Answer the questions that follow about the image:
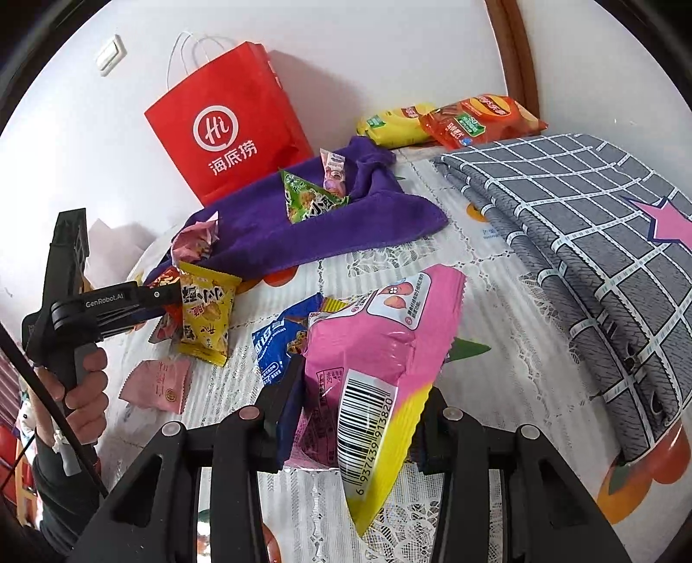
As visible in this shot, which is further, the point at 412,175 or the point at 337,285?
the point at 412,175

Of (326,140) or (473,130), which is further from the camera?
(326,140)

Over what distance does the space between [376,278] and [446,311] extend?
0.365 feet

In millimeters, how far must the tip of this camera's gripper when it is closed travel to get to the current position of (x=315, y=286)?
105

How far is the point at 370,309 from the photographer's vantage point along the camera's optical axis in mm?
95

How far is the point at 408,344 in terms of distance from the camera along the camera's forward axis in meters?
0.087

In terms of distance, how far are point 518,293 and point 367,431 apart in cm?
13.6

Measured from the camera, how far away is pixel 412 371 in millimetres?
83

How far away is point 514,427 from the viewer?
9.9 centimetres

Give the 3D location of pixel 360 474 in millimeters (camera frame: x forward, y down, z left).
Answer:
(68, 55, -3)

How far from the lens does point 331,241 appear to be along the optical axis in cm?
22.7

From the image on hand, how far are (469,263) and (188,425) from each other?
0.244 m

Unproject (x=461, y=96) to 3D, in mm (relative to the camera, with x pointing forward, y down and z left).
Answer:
(411, -418, -233)

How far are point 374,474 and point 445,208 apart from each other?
230 mm

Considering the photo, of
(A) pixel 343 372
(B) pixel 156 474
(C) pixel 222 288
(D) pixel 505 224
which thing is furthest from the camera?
(C) pixel 222 288

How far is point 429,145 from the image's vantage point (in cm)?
37.1

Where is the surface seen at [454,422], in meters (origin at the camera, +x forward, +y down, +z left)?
(0.071, 0.039, -0.032)

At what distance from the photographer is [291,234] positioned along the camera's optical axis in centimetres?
22.8

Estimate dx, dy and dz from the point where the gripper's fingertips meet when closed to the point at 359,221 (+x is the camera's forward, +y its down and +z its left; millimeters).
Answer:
(87, -98, -6)

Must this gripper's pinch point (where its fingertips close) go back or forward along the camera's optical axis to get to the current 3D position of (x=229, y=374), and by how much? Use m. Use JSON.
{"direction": "forward", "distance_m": 0.053}

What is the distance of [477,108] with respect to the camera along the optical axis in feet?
0.949

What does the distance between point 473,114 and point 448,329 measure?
14.13 inches

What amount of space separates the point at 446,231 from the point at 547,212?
0.089 m

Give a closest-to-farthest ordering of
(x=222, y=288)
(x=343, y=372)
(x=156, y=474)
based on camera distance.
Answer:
(x=156, y=474) < (x=343, y=372) < (x=222, y=288)

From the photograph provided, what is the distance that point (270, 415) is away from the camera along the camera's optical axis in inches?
2.97

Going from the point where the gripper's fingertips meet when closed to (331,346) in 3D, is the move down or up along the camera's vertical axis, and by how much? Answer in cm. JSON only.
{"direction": "up", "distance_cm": 1.9}

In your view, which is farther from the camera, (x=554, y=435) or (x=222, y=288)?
(x=222, y=288)
